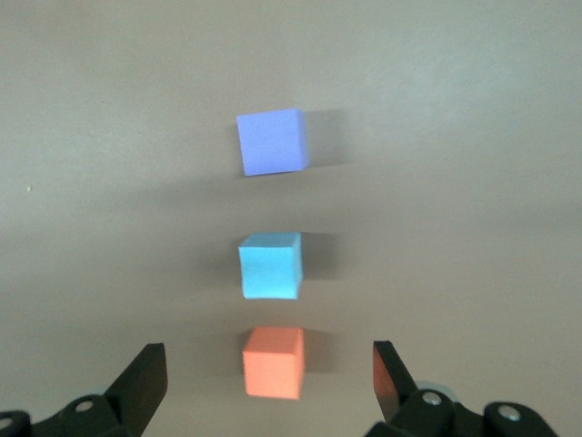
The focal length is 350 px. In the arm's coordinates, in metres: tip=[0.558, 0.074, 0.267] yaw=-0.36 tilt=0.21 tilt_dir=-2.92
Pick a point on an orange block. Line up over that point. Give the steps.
Orange block: pixel (274, 355)
Spot straight below the gripper: (320, 219)
Offset right in the image ≈ -0.048 m
Offset up in the image ≈ -0.152 m
Image right, in the arm's axes = (cos(yaw), sin(yaw)) = (cos(-0.36), sin(-0.36)) = (0.936, -0.352)
Image up, in the arm's axes = (-sin(yaw), cos(yaw)) = (0.352, 0.936)
Move = offset right × image right + offset up × image up = -0.048 × (0.936, -0.352) + (-0.152) × (0.352, 0.936) = (-0.098, -0.125) m
Goal = tip + move = (0.558, 0.074) + (-0.098, -0.125) = (0.460, -0.051) m
Length of the move = √((-0.098)² + (-0.125)²) = 0.159 m
Already lined up (within 0.02 m)? 0.159 ≥ 0.02, so no
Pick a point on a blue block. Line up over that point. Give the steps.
Blue block: pixel (274, 138)
Spot straight below the gripper: (320, 219)
Offset right in the image ≈ -0.040 m
Offset up in the image ≈ 0.094 m
Image right, in the arm's axes = (cos(yaw), sin(yaw)) = (cos(-0.36), sin(-0.36)) = (0.936, -0.352)
Image up, in the arm's axes = (-sin(yaw), cos(yaw)) = (0.352, 0.936)
Move = offset right × image right + offset up × image up = -0.040 × (0.936, -0.352) + 0.094 × (0.352, 0.936) = (-0.004, 0.102) m
Goal = tip + move = (0.558, 0.074) + (-0.004, 0.102) = (0.554, 0.176) m
Length of the move = √((-0.004)² + 0.102²) = 0.102 m
Already lined up (within 0.02 m)? 0.102 ≥ 0.02, so no
